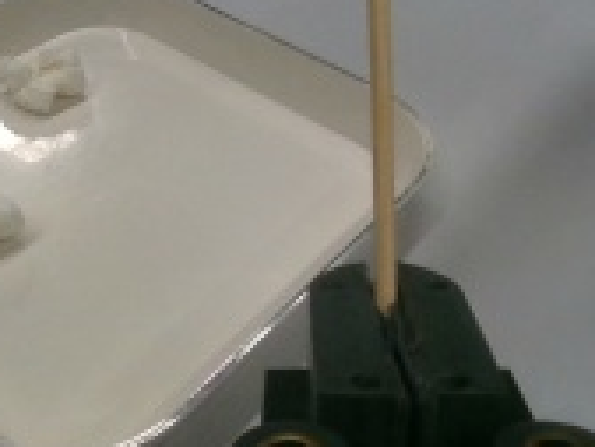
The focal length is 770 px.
Of the point at x=110, y=357 and the point at x=44, y=114, the one with the larger depth is the point at x=44, y=114.
Of the pair the point at x=29, y=413 and the point at x=54, y=149, the one farther out is the point at x=54, y=149.
The camera sees the point at x=487, y=255 at a depth of 215mm.
The vector from the point at x=29, y=413 to the point at x=44, y=114 has a length of 107mm.
The distance from the camera to the point at x=445, y=163 comes out to 243mm.
The 3D distance between the point at x=487, y=255 and the point at x=110, y=357 comes to 107mm.
The point at x=86, y=110 is at a depth of 243mm.
Taking depth into account, the point at x=54, y=149 and the point at x=86, y=110 are 20mm apart.
